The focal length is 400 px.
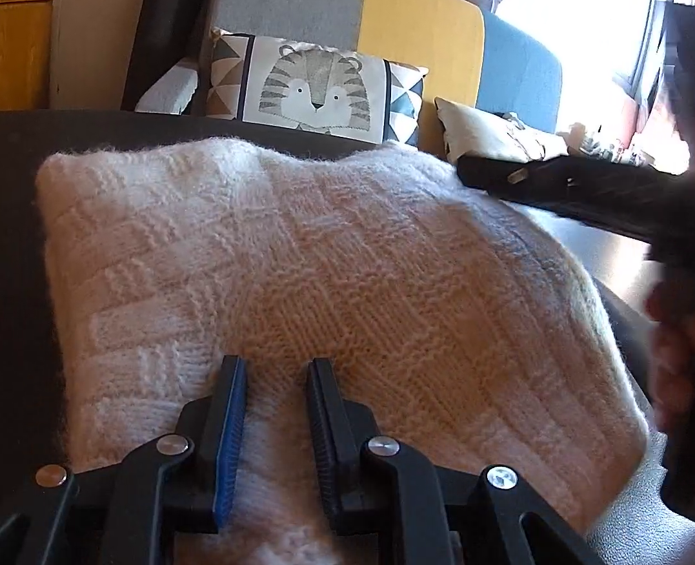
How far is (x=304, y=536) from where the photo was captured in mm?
75

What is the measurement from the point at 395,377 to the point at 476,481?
4.6 centimetres

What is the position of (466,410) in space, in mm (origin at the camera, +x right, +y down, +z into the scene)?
(38, 39, 114)

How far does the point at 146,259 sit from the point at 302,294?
2.09 inches

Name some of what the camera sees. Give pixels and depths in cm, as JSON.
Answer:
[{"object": "white knitted sweater", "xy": [313, 278], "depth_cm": 13.0}, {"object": "tiger cushion", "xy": [313, 91], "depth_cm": 77.3}]

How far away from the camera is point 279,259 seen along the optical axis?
0.13 meters

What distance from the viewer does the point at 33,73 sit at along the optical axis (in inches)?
29.70

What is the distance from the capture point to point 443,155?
0.98 metres

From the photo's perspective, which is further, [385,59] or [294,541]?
[385,59]

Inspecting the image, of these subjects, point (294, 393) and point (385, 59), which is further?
point (385, 59)

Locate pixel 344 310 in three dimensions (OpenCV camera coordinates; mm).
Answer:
(-1, 9, 125)

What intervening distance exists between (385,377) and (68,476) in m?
0.09

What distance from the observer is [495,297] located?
133 mm

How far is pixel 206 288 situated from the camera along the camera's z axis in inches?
4.71

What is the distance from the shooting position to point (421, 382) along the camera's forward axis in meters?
0.12

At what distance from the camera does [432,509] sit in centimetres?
6.1

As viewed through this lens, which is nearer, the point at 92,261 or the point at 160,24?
the point at 92,261

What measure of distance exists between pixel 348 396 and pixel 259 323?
35 mm
